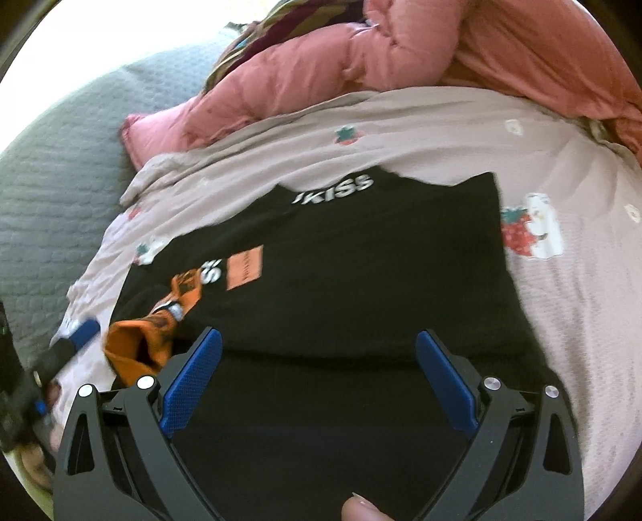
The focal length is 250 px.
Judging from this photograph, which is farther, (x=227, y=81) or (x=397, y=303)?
(x=227, y=81)

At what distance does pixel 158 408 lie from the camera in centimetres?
5.8

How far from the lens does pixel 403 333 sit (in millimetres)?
154

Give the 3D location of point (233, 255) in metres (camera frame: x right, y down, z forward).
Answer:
(-0.099, -0.010, 0.276)

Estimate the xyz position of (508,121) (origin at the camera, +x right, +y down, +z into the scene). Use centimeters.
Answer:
(31.4, -23.6, 26.4)

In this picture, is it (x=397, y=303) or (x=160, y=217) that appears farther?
(x=160, y=217)

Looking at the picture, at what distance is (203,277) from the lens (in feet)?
0.85

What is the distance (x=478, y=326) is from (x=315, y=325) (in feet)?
0.39

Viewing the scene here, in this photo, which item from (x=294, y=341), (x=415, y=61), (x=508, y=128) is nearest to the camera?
(x=294, y=341)

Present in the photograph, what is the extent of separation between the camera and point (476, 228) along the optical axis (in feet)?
0.58

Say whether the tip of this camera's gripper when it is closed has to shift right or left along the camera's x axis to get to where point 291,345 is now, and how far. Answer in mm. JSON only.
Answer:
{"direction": "left", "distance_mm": 21}

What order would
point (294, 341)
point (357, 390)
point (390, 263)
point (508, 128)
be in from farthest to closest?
point (508, 128) > point (390, 263) > point (294, 341) > point (357, 390)

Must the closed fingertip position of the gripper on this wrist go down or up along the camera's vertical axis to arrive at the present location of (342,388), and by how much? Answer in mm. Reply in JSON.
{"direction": "down", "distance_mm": 47}

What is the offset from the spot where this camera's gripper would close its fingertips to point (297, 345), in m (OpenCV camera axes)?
(-0.017, 0.022, 0.040)

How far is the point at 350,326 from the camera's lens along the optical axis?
6.62 inches

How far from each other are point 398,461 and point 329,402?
2.40 inches

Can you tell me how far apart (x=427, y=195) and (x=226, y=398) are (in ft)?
0.87

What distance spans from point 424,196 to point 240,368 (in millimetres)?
239

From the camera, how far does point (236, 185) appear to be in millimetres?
380

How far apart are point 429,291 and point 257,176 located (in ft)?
1.04

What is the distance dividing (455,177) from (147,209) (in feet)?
2.17

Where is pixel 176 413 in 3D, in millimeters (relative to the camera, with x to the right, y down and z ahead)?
(-49, 52, 63)

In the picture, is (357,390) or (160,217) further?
(160,217)

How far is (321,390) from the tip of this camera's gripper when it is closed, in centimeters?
5.4

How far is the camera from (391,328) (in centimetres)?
15.9

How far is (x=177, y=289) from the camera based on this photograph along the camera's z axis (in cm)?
26.5

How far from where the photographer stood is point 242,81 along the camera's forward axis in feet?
1.35
